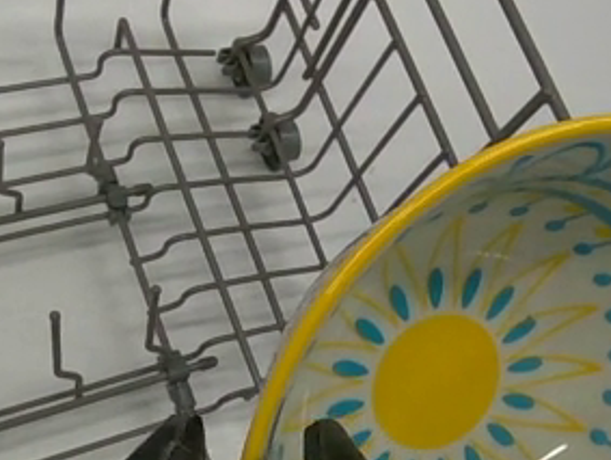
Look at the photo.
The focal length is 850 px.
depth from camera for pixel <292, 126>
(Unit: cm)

approximately 51.3 centimetres

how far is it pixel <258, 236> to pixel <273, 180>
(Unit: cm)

approximately 3.5 centimetres

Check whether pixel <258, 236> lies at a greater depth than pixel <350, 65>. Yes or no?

no

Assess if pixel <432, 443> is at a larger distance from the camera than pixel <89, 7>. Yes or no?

no

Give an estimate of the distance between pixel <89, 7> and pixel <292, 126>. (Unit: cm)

approximately 14.0 centimetres

